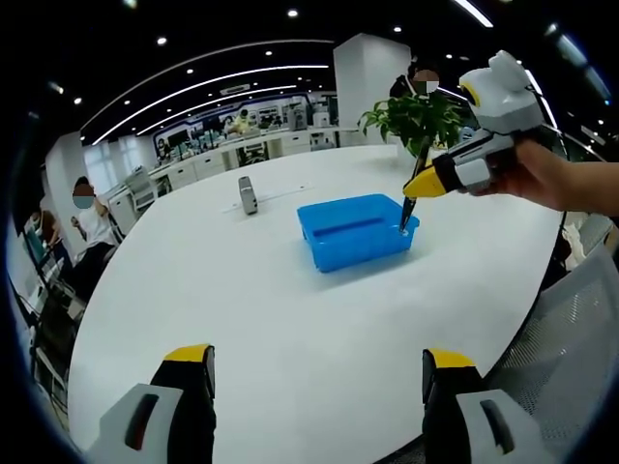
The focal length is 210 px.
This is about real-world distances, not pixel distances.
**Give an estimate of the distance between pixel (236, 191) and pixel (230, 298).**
About 18.3 inches.

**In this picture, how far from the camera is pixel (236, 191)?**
I'd say 24.2 inches.

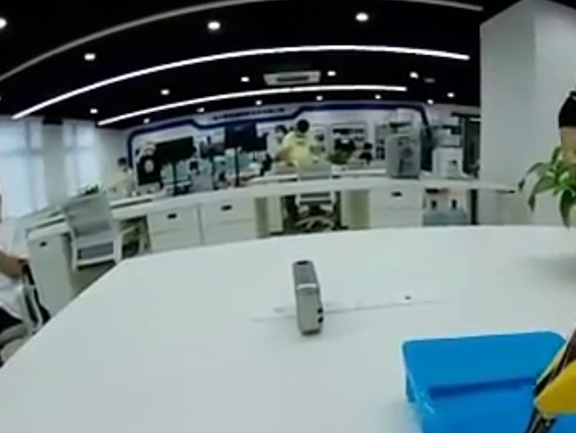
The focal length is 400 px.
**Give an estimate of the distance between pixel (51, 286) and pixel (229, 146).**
About 120.4 inches.

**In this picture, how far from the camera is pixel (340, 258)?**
I'd say 33.3 inches.

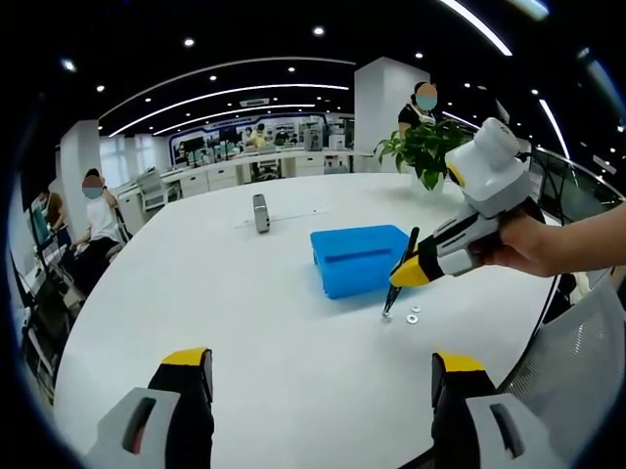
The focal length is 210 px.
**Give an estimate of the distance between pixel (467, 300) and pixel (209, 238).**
About 22.2 inches.

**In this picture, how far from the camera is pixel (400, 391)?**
I'd say 6.6 inches.

